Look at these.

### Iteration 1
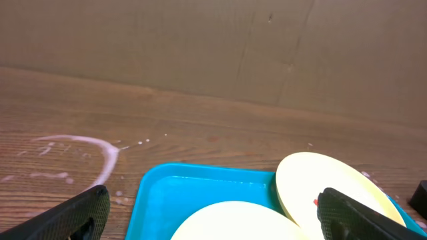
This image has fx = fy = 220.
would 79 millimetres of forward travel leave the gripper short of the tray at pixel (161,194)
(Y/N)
Y.
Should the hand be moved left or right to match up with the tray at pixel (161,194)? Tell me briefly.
Confirmed: left.

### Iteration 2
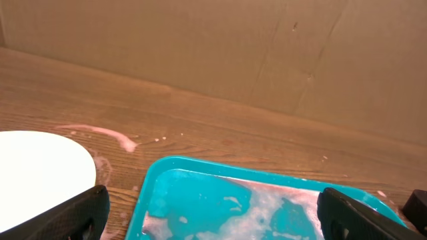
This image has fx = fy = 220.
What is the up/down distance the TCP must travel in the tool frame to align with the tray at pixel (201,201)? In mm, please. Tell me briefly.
158 millimetres down.
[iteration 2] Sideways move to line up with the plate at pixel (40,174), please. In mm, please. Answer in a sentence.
It's 211 millimetres left.
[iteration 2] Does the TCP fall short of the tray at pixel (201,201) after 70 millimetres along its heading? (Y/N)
Y.
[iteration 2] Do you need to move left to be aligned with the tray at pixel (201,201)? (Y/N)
Y.
